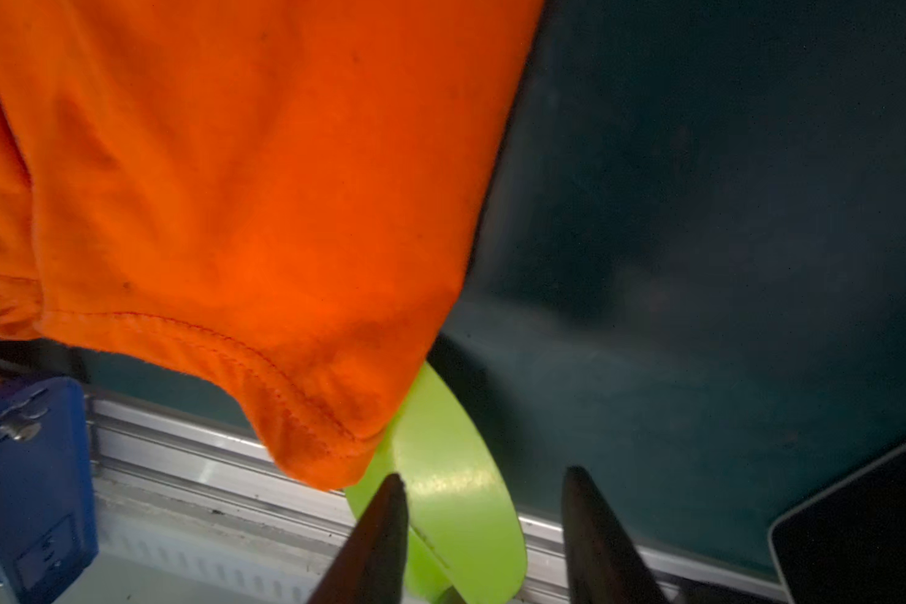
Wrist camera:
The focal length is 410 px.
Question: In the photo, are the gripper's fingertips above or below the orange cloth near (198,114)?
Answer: below

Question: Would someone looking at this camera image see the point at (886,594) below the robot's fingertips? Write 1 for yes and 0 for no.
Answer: 1

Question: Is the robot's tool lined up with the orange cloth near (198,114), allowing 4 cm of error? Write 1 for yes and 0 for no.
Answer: 0

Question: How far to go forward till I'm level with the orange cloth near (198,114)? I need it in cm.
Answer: 4

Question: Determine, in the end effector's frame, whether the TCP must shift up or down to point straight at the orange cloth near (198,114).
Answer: up

